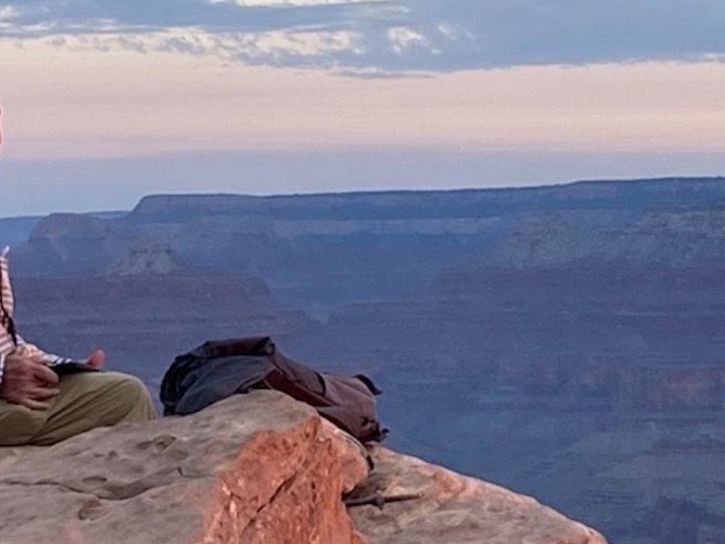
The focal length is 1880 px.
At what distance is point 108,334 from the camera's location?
196ft

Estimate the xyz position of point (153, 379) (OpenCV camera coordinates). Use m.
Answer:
(-6.35, 3.27, 57.11)

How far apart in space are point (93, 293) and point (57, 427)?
55.6 m

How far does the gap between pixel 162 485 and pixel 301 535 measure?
0.41 metres

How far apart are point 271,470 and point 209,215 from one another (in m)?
69.0

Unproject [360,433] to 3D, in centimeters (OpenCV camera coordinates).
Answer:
(-1, 48, 557)

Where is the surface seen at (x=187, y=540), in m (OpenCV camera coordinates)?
(-0.38, 0.58, 4.04)

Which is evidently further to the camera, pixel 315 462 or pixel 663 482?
pixel 663 482

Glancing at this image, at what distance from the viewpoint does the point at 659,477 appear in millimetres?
53064

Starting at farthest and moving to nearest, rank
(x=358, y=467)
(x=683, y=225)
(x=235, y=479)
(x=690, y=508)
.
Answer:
(x=683, y=225) → (x=690, y=508) → (x=358, y=467) → (x=235, y=479)

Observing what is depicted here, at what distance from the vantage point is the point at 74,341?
58.5 m

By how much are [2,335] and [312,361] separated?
59.0 meters

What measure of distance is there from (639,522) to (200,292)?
60.8 ft

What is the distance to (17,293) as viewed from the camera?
5984cm

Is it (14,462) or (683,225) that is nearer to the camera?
(14,462)

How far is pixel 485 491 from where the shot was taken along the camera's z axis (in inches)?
218

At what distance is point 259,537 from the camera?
14.4ft

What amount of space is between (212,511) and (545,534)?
1252mm

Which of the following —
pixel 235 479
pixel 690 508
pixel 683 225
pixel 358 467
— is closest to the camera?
pixel 235 479

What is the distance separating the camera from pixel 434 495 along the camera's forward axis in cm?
544

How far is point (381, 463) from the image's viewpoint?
5.57 m

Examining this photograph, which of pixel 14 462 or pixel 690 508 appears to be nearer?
pixel 14 462

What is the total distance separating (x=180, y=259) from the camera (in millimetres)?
65392
